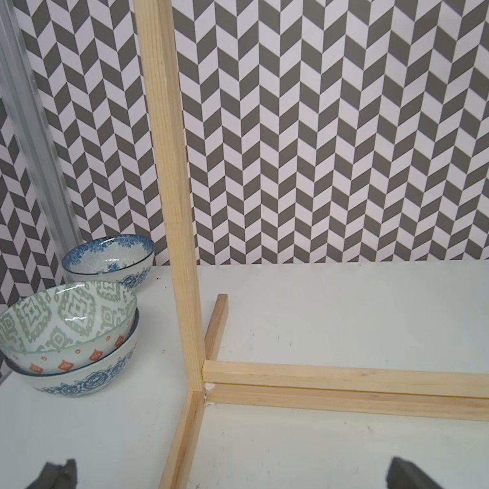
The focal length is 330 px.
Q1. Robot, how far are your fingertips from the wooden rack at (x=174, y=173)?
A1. 16.0 centimeters

